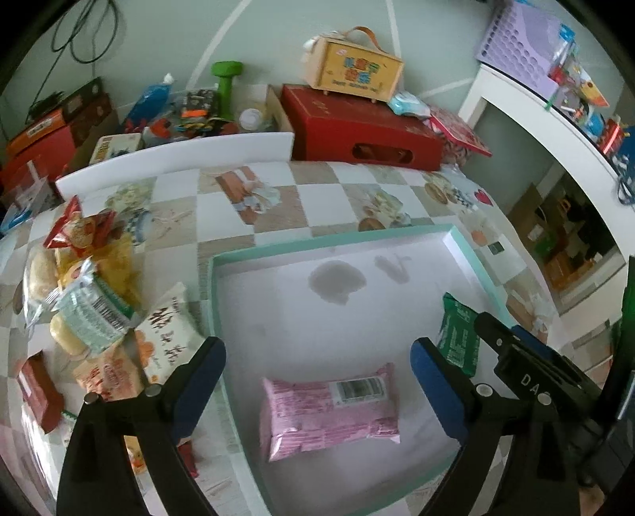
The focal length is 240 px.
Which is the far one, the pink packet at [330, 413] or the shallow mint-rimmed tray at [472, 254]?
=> The shallow mint-rimmed tray sits farther back.
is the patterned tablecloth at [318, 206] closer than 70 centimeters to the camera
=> Yes
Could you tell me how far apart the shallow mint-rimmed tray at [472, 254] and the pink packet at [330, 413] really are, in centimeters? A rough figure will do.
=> Straight line: 25 centimeters.
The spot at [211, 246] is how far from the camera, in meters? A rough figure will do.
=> I'd say 0.23 meters.
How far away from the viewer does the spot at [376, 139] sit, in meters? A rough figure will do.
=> The spot at [376, 139] sits about 0.41 meters away.
